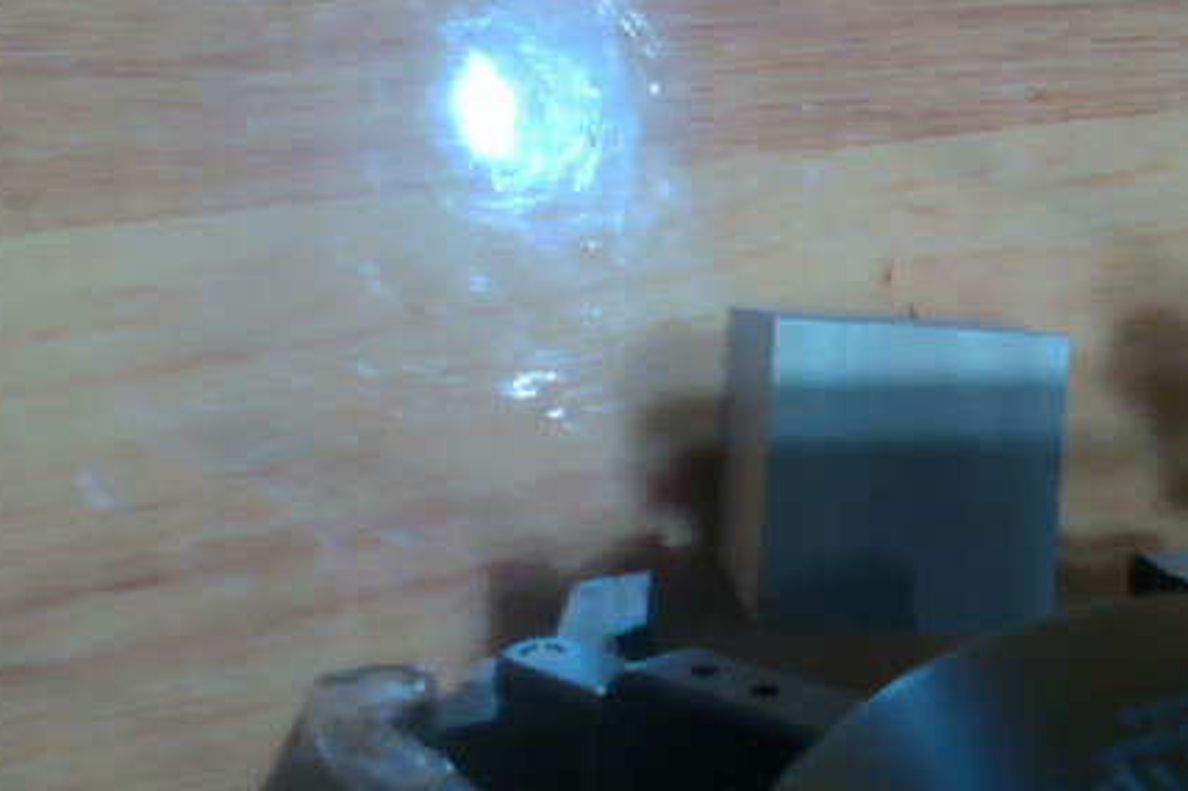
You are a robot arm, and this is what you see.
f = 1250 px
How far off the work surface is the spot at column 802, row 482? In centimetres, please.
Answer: 5.8
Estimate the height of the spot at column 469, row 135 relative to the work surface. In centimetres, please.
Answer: 0.0
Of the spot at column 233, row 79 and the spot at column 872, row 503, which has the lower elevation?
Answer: spot at column 233, row 79
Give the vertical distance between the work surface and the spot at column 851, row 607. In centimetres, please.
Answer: 5.8
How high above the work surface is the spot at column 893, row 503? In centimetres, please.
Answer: 5.8
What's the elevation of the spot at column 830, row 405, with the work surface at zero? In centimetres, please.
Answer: 5.8
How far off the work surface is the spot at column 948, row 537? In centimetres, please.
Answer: 5.8
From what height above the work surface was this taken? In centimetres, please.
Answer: 29.8
